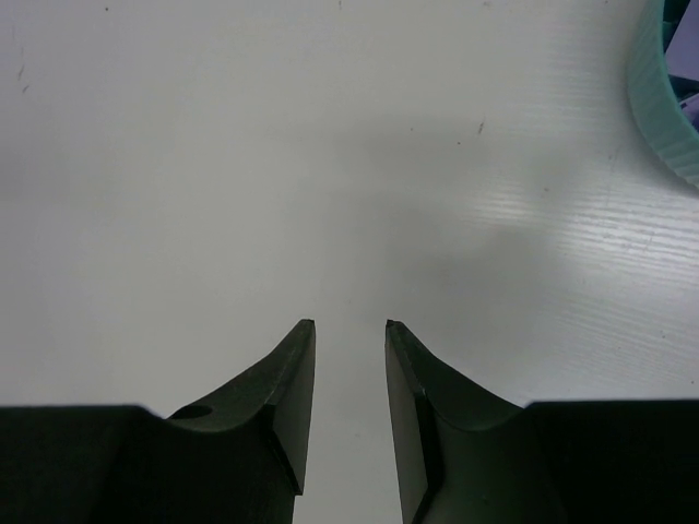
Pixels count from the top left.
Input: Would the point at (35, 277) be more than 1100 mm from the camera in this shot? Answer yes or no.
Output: No
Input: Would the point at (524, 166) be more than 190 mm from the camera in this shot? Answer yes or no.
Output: Yes
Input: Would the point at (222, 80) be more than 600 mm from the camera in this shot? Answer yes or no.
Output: No
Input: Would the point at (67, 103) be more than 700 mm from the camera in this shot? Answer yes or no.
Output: No
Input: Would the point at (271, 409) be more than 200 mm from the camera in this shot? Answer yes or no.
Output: No
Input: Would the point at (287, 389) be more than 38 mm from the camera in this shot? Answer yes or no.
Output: Yes
